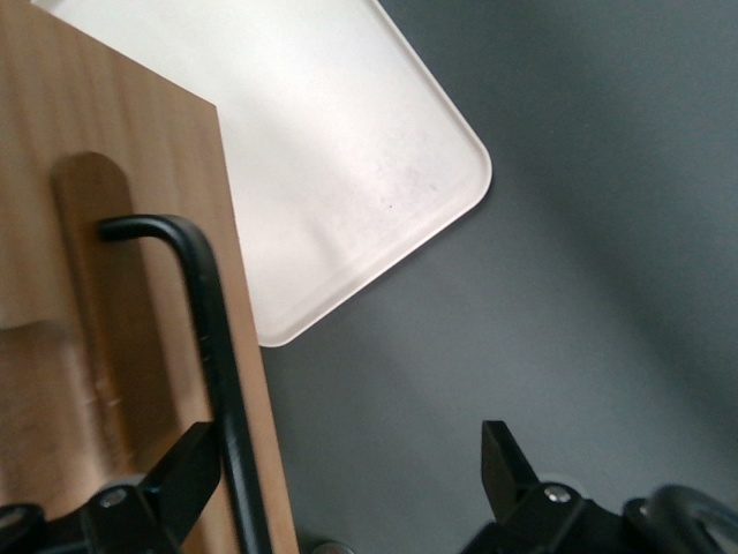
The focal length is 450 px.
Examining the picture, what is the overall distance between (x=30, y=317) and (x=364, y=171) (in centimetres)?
29.5

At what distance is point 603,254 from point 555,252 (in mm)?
39

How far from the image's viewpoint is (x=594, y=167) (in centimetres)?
35.5

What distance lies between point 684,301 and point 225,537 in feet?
1.24

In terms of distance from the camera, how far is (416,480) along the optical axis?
42.3cm

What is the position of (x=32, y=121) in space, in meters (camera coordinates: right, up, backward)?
(-0.099, 0.045, -0.127)

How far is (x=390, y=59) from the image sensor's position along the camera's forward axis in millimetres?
364

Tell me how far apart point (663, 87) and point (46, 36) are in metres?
0.39

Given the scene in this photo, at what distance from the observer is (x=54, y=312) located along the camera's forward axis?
0.411 ft

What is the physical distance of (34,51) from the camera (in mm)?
130

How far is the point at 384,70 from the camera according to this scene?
0.37 meters

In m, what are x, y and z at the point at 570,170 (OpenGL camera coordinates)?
(0.159, 0.087, -0.358)

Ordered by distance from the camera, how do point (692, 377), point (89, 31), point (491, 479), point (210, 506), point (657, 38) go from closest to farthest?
point (491, 479), point (210, 506), point (657, 38), point (692, 377), point (89, 31)

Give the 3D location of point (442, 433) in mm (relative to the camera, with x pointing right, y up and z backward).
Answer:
(63, -145, -412)

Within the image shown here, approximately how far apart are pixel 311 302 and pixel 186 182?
0.759 ft

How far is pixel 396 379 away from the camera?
16.15 inches

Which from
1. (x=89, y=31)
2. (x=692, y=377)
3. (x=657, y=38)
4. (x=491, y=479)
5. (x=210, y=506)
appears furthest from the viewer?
(x=89, y=31)

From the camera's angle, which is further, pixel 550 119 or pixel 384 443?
pixel 384 443

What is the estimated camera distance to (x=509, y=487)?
0.11m

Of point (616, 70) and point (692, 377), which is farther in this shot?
point (692, 377)

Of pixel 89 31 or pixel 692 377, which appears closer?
pixel 692 377

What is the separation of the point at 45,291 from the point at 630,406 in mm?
422

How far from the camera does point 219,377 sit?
0.13m
